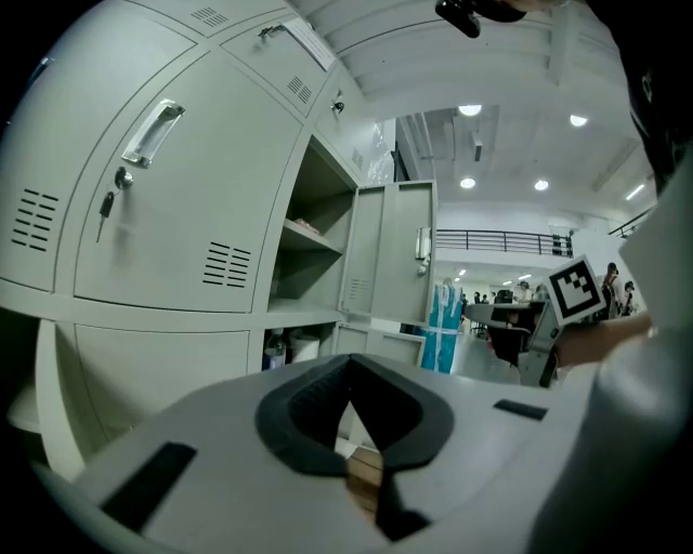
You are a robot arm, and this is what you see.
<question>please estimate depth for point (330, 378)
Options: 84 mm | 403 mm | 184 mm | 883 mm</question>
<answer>84 mm</answer>
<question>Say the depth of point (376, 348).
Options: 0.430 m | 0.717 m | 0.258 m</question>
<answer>0.430 m</answer>
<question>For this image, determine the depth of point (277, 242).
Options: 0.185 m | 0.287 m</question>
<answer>0.287 m</answer>
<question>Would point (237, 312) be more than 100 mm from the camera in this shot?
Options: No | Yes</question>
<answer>Yes</answer>
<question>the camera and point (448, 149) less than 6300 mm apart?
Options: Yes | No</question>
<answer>Yes</answer>
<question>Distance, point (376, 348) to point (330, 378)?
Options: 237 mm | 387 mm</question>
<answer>387 mm</answer>
